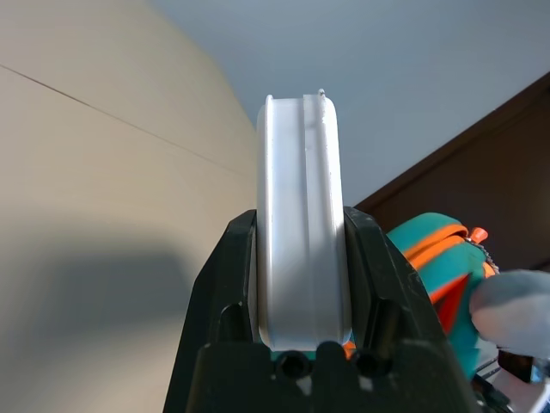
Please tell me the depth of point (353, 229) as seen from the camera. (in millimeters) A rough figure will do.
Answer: Approx. 105 millimeters
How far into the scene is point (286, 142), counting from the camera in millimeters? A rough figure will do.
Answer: Approx. 122 millimeters
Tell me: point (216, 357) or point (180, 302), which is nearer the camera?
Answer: Point (216, 357)
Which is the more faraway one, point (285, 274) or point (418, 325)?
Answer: Point (285, 274)
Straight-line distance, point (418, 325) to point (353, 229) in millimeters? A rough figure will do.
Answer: Approx. 40 millimeters
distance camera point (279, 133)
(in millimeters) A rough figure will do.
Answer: Approx. 123 millimeters
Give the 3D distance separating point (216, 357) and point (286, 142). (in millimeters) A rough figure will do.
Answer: Approx. 79 millimeters
